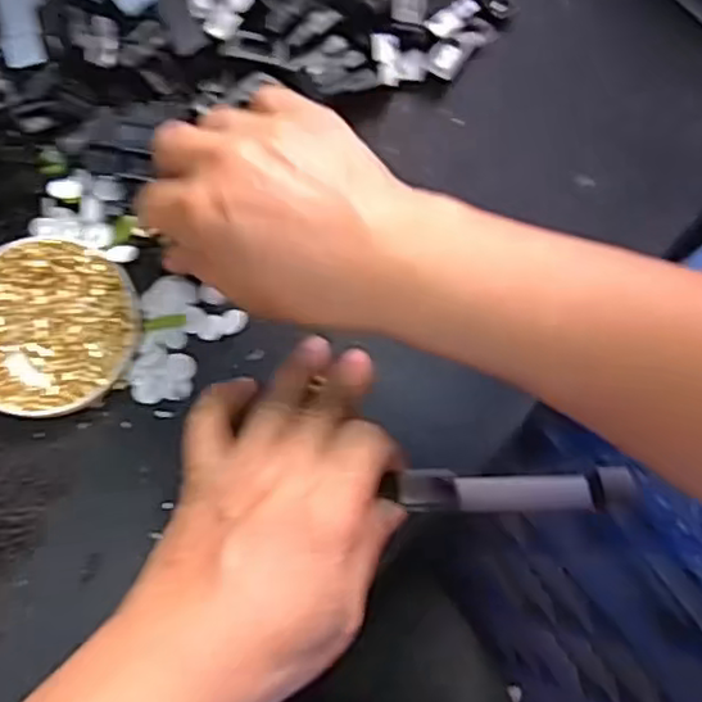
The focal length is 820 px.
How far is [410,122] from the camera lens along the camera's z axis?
390 millimetres

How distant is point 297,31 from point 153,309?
14.7 cm

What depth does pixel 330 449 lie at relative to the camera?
11.36 inches

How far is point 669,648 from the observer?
586 mm

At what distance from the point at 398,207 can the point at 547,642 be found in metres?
0.662

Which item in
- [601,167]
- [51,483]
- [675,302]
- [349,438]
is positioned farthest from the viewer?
[601,167]

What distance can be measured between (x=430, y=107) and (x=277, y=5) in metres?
0.089

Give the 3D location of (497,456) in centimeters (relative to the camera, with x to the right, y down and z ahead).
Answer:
(6.1, 4.3, 36.1)

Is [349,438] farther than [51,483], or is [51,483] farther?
[51,483]

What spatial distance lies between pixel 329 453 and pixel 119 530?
0.105 m

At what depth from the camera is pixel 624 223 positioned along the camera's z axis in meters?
0.390

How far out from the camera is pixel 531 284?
0.267 meters

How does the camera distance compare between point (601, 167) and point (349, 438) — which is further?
point (601, 167)

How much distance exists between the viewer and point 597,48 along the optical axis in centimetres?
42.2

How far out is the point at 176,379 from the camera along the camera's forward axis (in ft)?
1.135

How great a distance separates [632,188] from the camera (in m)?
0.397

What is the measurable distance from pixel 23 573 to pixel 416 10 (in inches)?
12.14

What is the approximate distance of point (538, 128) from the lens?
40.5cm

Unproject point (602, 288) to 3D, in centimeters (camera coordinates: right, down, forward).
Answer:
(7.9, -2.1, 26.3)

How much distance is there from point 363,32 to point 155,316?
171mm

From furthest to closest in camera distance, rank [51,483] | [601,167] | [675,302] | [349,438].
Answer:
[601,167] > [51,483] > [349,438] > [675,302]

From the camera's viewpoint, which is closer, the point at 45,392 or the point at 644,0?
the point at 45,392

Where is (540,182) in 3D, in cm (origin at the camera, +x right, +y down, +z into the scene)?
(9.1, -8.3, 39.5)
